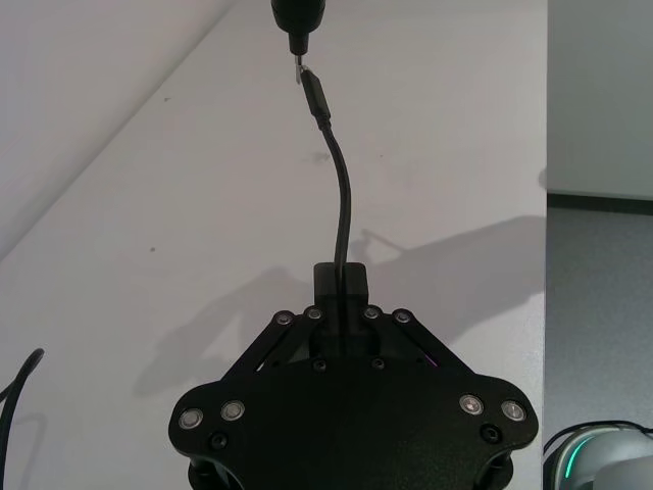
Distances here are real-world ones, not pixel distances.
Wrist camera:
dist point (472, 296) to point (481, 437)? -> about 204 mm
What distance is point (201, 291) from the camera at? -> about 347 mm
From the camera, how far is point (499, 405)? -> about 110 mm
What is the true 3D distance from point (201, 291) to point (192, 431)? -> about 253 mm
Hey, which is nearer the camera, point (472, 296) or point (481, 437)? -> point (481, 437)
